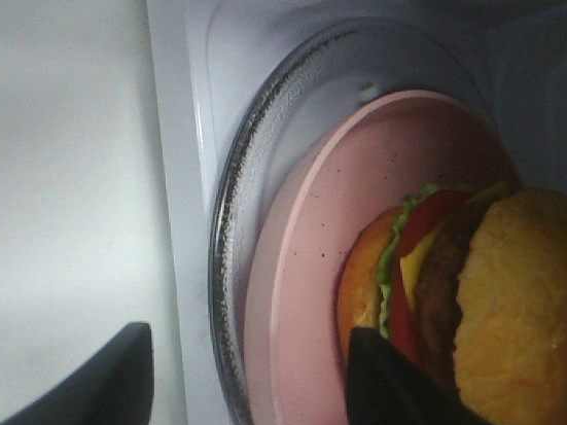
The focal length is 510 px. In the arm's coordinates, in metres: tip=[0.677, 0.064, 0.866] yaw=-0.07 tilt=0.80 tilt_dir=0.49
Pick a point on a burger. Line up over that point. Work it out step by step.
Burger: at (511, 309)
Where the gripper would land: (57, 312)
Offset right in the picture ≈ 0.082 m
Offset up in the picture ≈ 0.009 m
Picture right, in the arm's axes = (cos(yaw), sin(yaw)) = (cos(-0.07), sin(-0.07)) = (0.998, -0.070)
Picture up, in the arm's axes = (-sin(yaw), cos(yaw)) = (0.070, 0.998)
Move = offset right × picture right + offset up × picture up = 0.082 × (0.998, -0.070) + 0.009 × (0.070, 0.998) = (0.082, 0.003) m
New position = tip + move = (0.677, 0.064) + (0.082, 0.003) = (0.759, 0.067) m
Length of the move = √(0.082² + 0.003²) = 0.082 m
Already lined up (within 0.02 m)? 0.082 ≥ 0.02, so no
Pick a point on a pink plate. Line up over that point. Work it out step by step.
Pink plate: at (327, 237)
Where the gripper would land: (57, 312)
Offset right in the picture ≈ 0.082 m
Offset up in the picture ≈ 0.031 m
Picture right, in the arm's axes = (cos(yaw), sin(yaw)) = (cos(-0.07), sin(-0.07)) = (0.998, -0.070)
Picture up, in the arm's axes = (-sin(yaw), cos(yaw)) = (0.070, 0.998)
Move = offset right × picture right + offset up × picture up = 0.082 × (0.998, -0.070) + 0.031 × (0.070, 0.998) = (0.084, 0.025) m
New position = tip + move = (0.677, 0.064) + (0.084, 0.025) = (0.761, 0.089) m
Length of the move = √(0.084² + 0.025²) = 0.088 m
Already lined up (within 0.02 m)? 0.088 ≥ 0.02, so no
